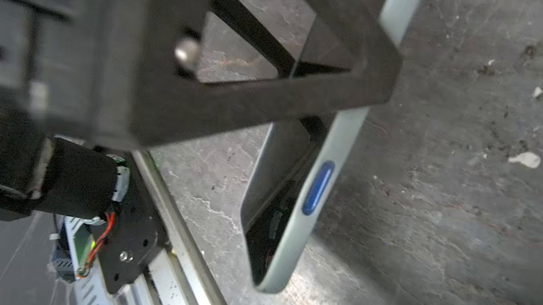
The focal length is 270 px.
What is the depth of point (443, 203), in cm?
15.7
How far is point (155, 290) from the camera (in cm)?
23.8
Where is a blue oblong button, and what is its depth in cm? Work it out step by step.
Pixel: (326, 171)
Edges: (306, 215), (330, 161)
Apparent size = sqrt((330 - 306)^2 + (215 - 161)^2) = 59 px
Actual size ≈ 2.1 cm
Distance = focal length * actual size / apparent size = 270 * 2.1 / 59 = 9.6 cm
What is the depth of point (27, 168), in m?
0.201
